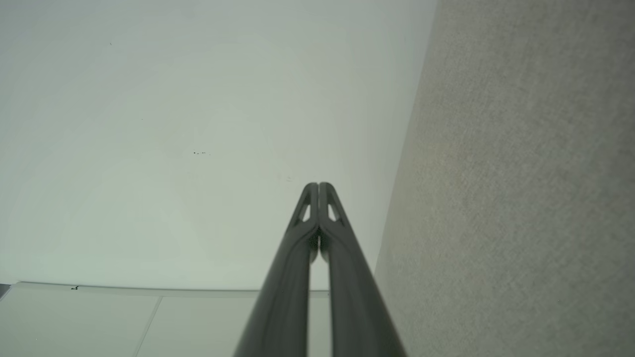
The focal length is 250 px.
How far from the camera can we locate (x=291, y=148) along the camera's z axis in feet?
2.20

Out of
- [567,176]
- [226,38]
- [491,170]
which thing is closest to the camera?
[567,176]

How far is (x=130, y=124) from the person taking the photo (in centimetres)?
62.7

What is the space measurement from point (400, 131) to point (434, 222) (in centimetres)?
41.9

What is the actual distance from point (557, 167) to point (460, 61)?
133mm

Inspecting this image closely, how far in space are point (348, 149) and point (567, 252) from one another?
560 millimetres

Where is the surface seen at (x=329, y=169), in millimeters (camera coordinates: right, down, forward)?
(41, -17, 710)

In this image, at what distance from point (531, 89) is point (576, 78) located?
0.03 m

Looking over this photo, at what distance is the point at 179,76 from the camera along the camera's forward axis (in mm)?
565

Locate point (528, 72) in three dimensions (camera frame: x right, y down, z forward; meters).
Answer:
(0.137, -0.066, 0.150)

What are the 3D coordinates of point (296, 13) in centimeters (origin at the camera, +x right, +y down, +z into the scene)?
(-3.9, -33.3, 49.4)

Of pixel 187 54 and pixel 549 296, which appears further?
pixel 187 54

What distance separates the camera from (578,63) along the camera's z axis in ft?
0.39

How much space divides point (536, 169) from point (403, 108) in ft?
1.62

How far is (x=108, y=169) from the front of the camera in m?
0.70

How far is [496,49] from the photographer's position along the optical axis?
175 millimetres

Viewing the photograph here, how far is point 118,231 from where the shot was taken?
2.725ft

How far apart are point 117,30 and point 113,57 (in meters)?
0.06

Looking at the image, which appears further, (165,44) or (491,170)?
(165,44)

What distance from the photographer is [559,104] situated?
0.13 metres

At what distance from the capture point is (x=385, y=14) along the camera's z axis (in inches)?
19.43

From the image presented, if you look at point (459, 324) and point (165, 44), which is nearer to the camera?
point (459, 324)

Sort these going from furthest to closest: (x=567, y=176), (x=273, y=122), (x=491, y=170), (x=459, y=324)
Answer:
(x=273, y=122), (x=459, y=324), (x=491, y=170), (x=567, y=176)
